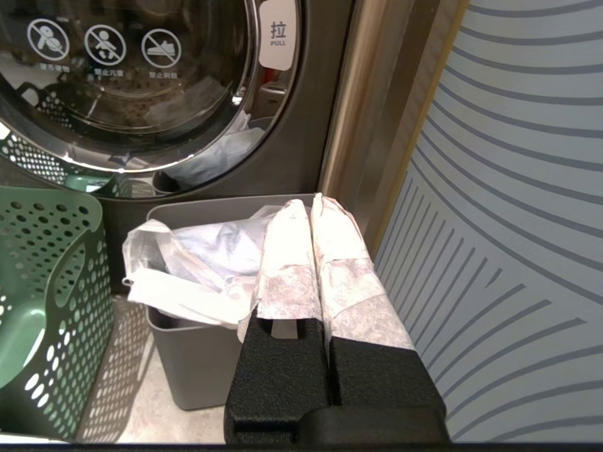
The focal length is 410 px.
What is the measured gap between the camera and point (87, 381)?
693mm

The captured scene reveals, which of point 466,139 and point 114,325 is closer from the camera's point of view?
point 466,139

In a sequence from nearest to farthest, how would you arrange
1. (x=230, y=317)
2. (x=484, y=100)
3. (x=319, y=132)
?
(x=484, y=100) → (x=230, y=317) → (x=319, y=132)

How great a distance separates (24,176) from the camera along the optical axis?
0.657 meters

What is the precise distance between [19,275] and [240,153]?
530 mm

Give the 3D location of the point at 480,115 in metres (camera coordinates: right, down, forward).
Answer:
(0.101, -0.062, 0.236)

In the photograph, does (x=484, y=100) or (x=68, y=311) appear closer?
(x=484, y=100)

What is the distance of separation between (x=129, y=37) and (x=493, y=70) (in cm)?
48.7

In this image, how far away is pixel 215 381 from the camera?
0.662 m

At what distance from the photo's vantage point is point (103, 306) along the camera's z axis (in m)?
0.724

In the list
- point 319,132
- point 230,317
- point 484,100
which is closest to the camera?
point 484,100

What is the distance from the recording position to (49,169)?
2.092ft

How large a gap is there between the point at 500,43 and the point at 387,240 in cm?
17.7

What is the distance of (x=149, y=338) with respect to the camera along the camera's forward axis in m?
0.827

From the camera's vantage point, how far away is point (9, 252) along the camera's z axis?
0.744 m

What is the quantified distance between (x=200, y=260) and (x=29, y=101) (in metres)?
0.344

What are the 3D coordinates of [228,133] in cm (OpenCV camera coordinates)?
(-12.0, -14.9, 64.8)

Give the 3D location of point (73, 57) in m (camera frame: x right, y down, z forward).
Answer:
(-0.317, -0.234, 0.539)

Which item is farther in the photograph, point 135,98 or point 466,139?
point 135,98

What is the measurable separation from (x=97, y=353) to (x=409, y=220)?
662mm

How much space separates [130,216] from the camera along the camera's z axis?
2.423 ft

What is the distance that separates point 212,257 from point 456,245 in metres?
0.398

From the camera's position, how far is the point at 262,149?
2.230ft
